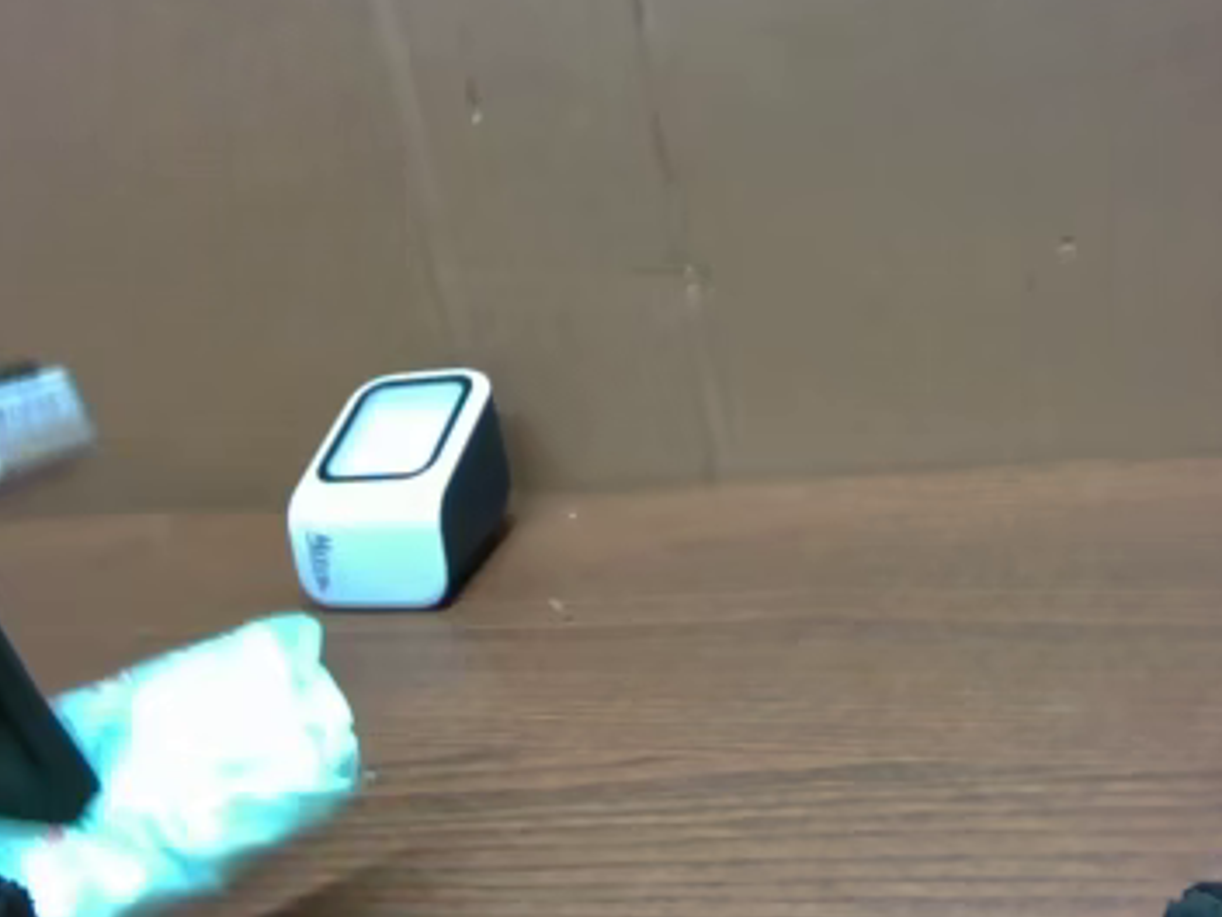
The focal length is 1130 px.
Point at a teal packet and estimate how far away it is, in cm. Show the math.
Pixel: (210, 734)
Edges: (85, 688), (177, 898)
Size in the image = √((177 - 85)² + (898 - 688)²) = 229 px
Real size ≈ 6.2 cm
Depth = focal length × real size / size in the image = 1130 × 6.2 / 229 = 30.6 cm
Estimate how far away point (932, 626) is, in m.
0.480
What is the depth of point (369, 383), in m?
0.648
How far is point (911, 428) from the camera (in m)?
0.620
